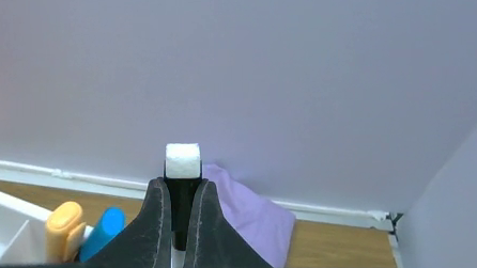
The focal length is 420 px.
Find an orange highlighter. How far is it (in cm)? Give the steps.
Pixel: (64, 227)
Opposite edges: (46, 232), (83, 232)
Size in the image = 83 - 46 = 37 px
True size ~ 2.2 cm
Depth = focal length * true size / size in the image = 420 * 2.2 / 37 = 25.0 cm
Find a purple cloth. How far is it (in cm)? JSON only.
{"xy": [263, 224], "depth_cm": 58.4}
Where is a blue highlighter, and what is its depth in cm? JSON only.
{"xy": [111, 222], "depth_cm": 25.9}
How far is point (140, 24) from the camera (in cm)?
47.2
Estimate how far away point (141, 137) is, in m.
0.601
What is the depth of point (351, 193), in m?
0.655
